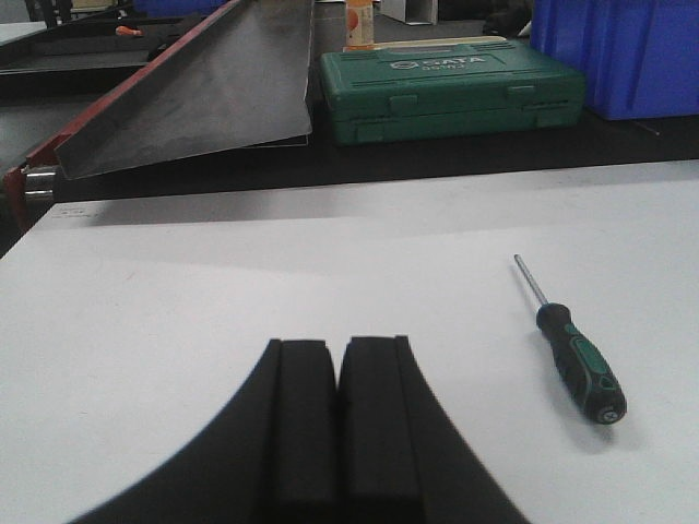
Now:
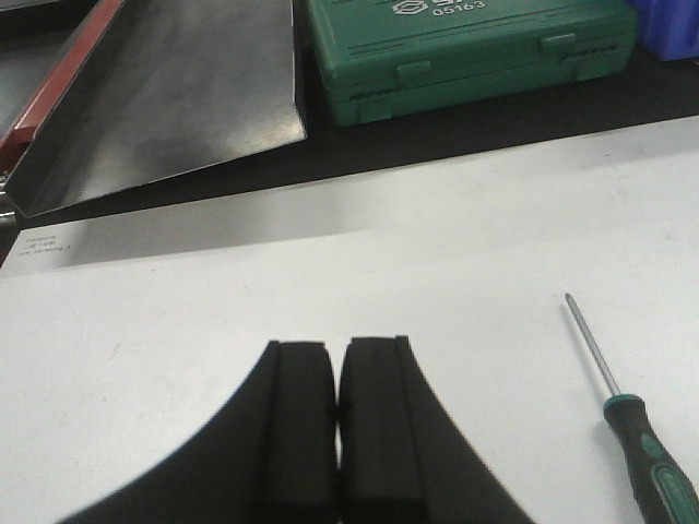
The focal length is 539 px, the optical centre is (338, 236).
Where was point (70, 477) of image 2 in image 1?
[80, 351]
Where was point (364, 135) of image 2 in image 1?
[359, 154]
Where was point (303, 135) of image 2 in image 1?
[309, 130]
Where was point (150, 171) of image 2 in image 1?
[178, 153]
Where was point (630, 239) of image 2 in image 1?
[572, 231]
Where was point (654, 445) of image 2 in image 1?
[574, 330]
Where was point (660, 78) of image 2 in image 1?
[605, 132]
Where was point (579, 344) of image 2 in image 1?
[523, 288]
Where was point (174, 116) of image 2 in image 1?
[201, 126]
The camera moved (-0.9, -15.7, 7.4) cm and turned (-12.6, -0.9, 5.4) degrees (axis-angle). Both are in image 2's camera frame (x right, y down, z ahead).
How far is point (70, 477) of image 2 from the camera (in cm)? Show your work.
In image 1: (80, 351)
Lens distortion: small
With the camera's turn undone = (80, 351) rotated by (12.6, 0.9, -5.4) degrees = (103, 253)
Disparity in y = 253 − 477 = -224 px
Pixels from centre = 253 − 236 = 17 px
Depth = (focal length × move down − pixels from centre × move ahead) ÷ disparity = (539 × (-15.7) − 17 × 7.4) ÷ (-224) = (-8462.3 − 125.8) ÷ (-224) = -8588.1 ÷ (-224) = 38.3 cm
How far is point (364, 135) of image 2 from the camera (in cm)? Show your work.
In image 1: (359, 154)
Lens distortion: small
With the camera's turn undone = (359, 154) rotated by (12.6, 0.9, -5.4) degrees = (355, 24)
Disparity in y = 24 − 135 = -111 px
Pixels from centre = 24 − 236 = -212 px
Depth = (focal length × move down − pixels from centre × move ahead) ÷ disparity = (539 × (-15.7) − (-212) × 7.4) ÷ (-111) = (-8462.3 − (-1568.8)) ÷ (-111) = -6893.5 ÷ (-111) = 62.1 cm
